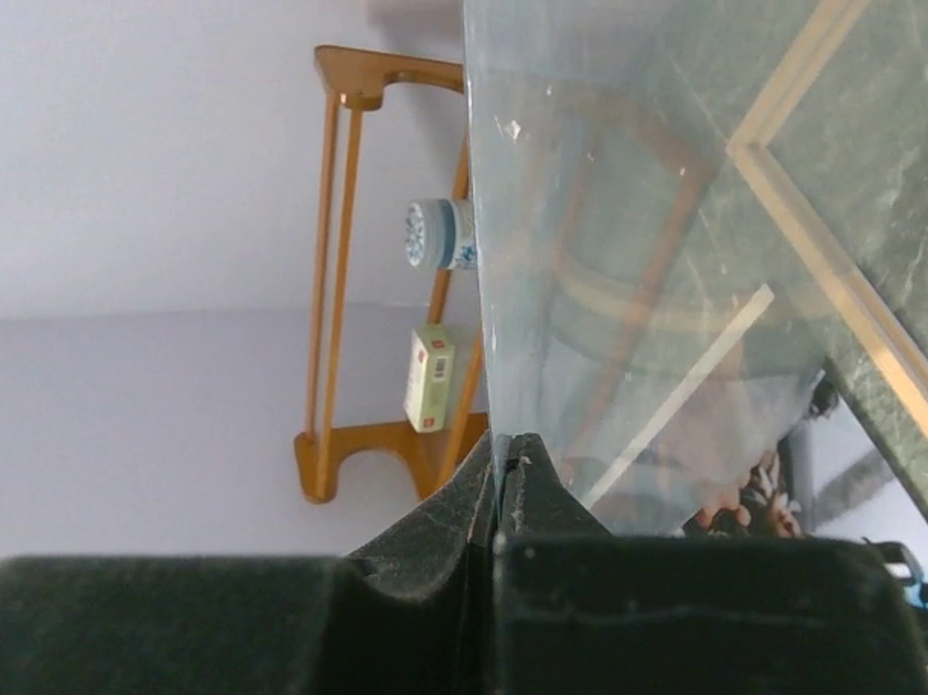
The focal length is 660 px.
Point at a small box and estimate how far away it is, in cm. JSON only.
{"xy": [431, 338], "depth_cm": 73.4}
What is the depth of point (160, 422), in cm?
83.0
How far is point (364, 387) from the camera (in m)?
0.914
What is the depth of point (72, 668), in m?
0.030
